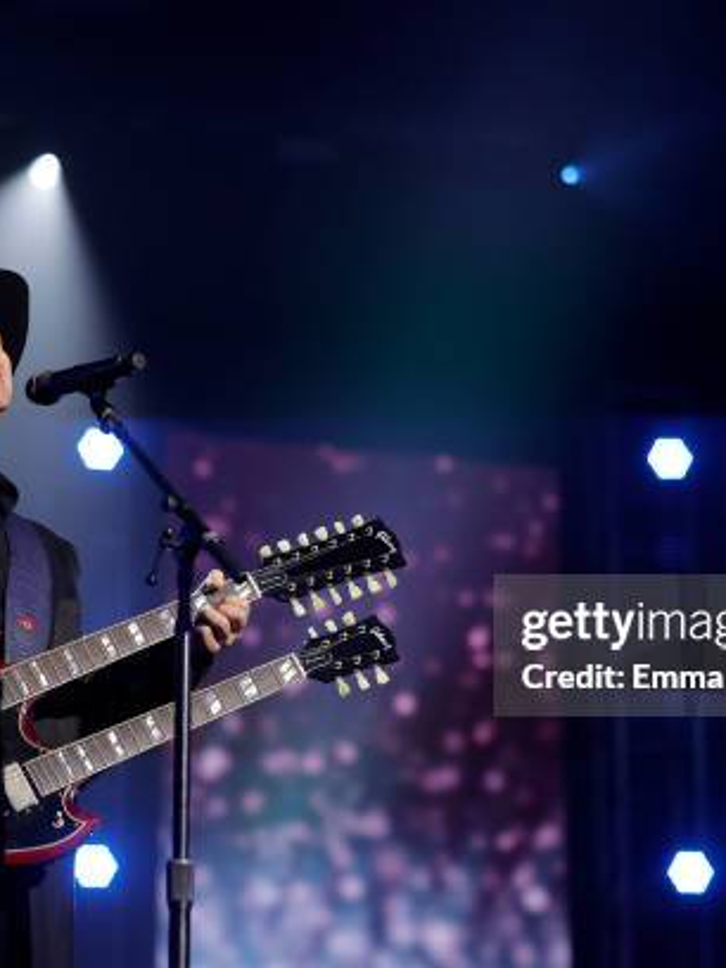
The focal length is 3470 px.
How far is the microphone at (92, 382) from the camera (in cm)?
602.0
